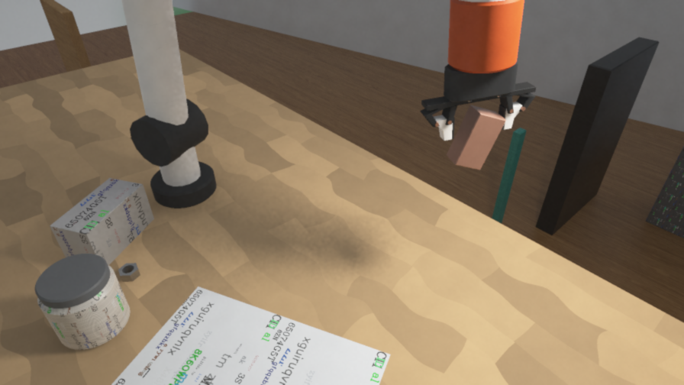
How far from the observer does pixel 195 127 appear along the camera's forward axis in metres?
0.777

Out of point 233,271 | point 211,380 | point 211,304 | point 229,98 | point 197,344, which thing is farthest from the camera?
point 229,98

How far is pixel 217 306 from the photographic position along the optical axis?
636 mm

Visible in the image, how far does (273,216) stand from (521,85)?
0.462 meters

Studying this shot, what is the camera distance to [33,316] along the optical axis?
0.624 meters

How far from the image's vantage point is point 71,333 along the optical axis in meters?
0.555

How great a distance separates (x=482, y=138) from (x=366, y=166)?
41.7 centimetres

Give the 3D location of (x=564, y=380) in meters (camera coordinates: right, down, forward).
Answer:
(0.269, 0.226, 0.544)

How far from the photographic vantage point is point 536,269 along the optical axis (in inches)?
27.21

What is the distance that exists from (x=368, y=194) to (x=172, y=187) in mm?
357

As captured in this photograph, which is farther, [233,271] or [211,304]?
[233,271]

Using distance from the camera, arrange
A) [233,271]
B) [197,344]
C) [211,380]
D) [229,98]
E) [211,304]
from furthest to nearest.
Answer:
[229,98]
[233,271]
[211,304]
[197,344]
[211,380]

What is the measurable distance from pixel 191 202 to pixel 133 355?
0.304 metres

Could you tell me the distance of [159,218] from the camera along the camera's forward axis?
795 mm

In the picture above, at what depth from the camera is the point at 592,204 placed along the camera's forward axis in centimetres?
214.3

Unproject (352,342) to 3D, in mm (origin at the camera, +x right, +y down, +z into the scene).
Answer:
(13, 195, 588)

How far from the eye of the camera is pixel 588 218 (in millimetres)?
2056

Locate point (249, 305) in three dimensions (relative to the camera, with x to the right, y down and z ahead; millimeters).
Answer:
(-131, 159, 638)

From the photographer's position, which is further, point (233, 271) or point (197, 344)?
point (233, 271)

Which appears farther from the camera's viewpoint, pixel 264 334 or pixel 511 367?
pixel 264 334

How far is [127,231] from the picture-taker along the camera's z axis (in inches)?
28.71

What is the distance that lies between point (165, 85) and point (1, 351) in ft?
1.382

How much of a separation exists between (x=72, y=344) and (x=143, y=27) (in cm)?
43.4
